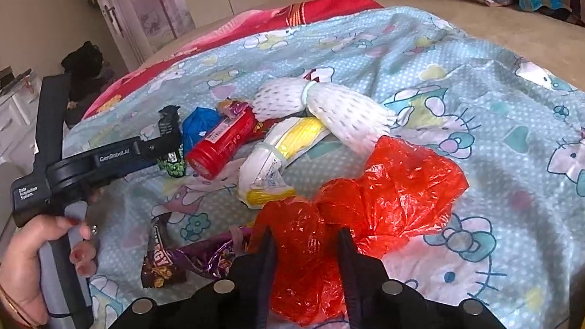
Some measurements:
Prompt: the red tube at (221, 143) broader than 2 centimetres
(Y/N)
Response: Y.

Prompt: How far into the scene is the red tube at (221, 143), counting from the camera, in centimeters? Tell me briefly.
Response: Approximately 25.2 centimetres.

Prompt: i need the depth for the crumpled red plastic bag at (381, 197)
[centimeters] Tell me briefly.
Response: 14.3 centimetres, roughly.

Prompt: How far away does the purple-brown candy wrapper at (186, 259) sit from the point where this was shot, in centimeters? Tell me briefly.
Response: Maybe 14.9 centimetres.

